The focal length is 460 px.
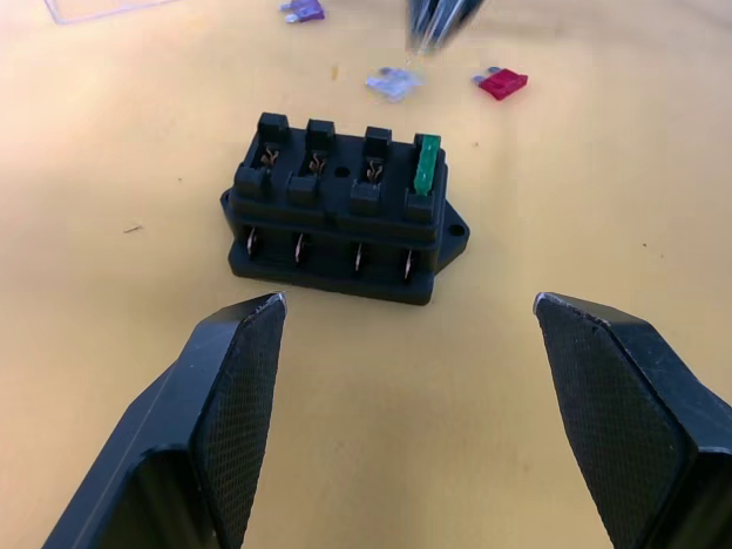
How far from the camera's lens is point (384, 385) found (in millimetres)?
135

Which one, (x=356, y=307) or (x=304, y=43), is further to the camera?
(x=304, y=43)

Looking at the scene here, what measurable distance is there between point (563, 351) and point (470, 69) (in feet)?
0.567

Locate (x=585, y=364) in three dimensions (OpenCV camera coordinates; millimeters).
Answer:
(37, 15, 78)

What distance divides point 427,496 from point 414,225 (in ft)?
0.235

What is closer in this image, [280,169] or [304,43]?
[280,169]

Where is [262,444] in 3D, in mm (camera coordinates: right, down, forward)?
(-19, 31, 83)

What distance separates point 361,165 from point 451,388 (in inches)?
2.82

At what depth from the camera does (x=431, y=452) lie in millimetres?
123

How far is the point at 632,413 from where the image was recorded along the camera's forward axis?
64 mm

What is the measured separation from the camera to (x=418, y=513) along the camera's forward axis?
4.50 inches

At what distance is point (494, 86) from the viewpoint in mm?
208

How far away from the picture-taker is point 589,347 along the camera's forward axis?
0.076 meters

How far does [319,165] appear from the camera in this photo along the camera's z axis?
5.65 inches

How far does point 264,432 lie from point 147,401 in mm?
30

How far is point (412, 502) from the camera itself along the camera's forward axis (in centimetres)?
11.6

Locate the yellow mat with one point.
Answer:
[134,379]

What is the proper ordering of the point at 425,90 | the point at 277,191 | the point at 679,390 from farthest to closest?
the point at 425,90 → the point at 277,191 → the point at 679,390
